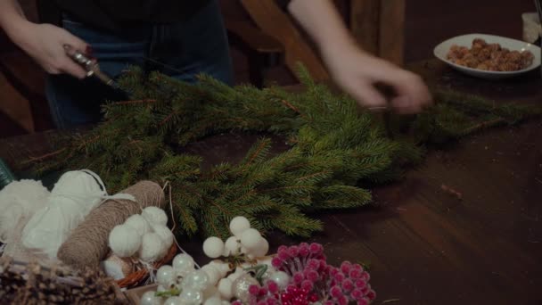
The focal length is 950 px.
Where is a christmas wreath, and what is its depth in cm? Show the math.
Position in the image: (260, 174)
Edges: (32, 160), (535, 113)
Apparent span = sqrt((535 - 32)^2 + (160 - 113)^2) = 505 px
Actual span ≈ 84.5 cm
Depth = focal length * actual span / apparent span = 950 * 84.5 / 505 = 159.0 cm
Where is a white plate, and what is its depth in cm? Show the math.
Position in the image: (488, 39)
Edges: (433, 51), (539, 57)
Apparent span = sqrt((539 - 433)^2 + (57 - 51)^2) = 106 px
Actual span ≈ 23.2 cm
Depth = focal length * actual span / apparent span = 950 * 23.2 / 106 = 207.9 cm
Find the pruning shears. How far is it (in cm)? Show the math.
Position in the image: (89, 65)
Edges: (64, 45), (118, 86)
Apparent span = sqrt((118 - 64)^2 + (86 - 45)^2) = 68 px
Actual span ≈ 11.7 cm
Depth = focal length * actual span / apparent span = 950 * 11.7 / 68 = 163.5 cm
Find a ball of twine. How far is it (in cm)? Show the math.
Position in the image: (103, 223)
Edges: (62, 261), (155, 183)
Apparent span = sqrt((155 - 62)^2 + (261 - 183)^2) = 121 px
Actual span ≈ 16.7 cm
Depth = focal length * actual span / apparent span = 950 * 16.7 / 121 = 131.1 cm
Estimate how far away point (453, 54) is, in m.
2.022
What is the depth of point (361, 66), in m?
1.531
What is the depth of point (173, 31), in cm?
187.9
